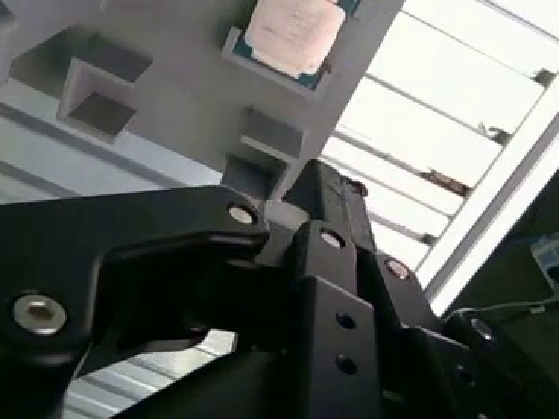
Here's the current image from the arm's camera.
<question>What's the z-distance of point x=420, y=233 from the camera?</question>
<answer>38.9 cm</answer>
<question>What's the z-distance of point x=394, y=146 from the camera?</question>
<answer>35.8 cm</answer>
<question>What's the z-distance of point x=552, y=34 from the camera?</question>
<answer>32.2 cm</answer>
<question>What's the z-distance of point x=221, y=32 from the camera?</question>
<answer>32.7 cm</answer>
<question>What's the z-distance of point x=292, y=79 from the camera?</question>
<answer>32.6 cm</answer>
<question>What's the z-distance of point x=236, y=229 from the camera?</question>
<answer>10.6 cm</answer>
